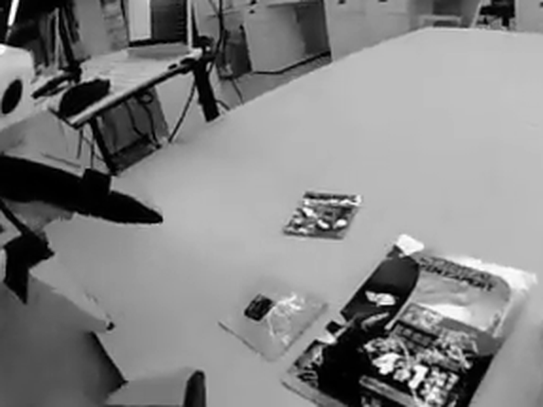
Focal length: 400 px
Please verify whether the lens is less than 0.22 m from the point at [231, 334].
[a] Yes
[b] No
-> b
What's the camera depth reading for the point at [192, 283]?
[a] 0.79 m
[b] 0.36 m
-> b
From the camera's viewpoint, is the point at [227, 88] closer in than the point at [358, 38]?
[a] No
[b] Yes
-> a
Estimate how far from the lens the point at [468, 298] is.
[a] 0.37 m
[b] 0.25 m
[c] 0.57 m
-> b
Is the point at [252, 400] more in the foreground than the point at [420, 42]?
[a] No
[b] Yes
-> b
